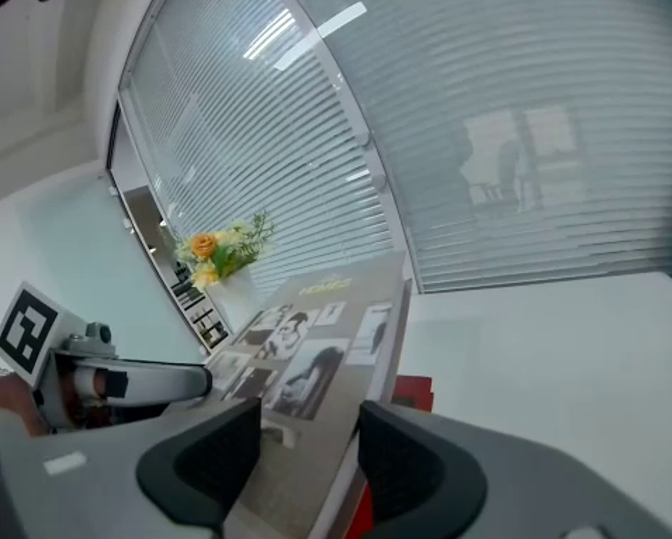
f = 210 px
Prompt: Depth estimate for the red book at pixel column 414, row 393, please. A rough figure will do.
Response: about 23 cm

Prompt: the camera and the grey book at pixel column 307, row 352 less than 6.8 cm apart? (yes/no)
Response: no

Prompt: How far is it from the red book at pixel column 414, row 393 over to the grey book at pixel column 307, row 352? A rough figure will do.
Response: about 19 cm

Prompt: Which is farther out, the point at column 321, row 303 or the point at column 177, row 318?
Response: the point at column 177, row 318

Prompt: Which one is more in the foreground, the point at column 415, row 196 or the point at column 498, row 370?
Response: the point at column 498, row 370

